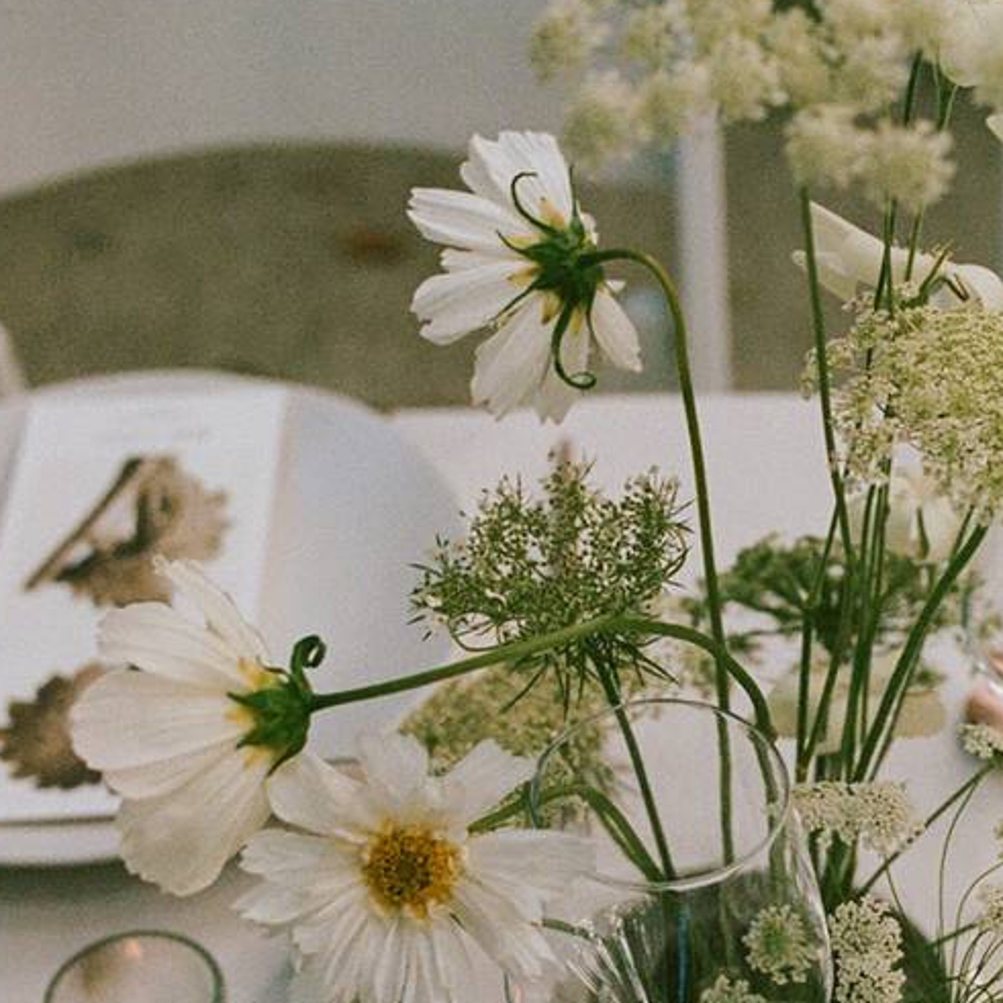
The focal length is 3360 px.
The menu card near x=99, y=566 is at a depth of 1.22 metres.
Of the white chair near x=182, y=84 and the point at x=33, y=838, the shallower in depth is the point at x=33, y=838.
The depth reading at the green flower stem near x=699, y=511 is 0.87 metres.
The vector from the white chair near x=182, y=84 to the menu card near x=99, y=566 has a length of 0.37 metres.
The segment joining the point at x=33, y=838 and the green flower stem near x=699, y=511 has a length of 0.33 metres.
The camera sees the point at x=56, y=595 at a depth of 1.21 metres.
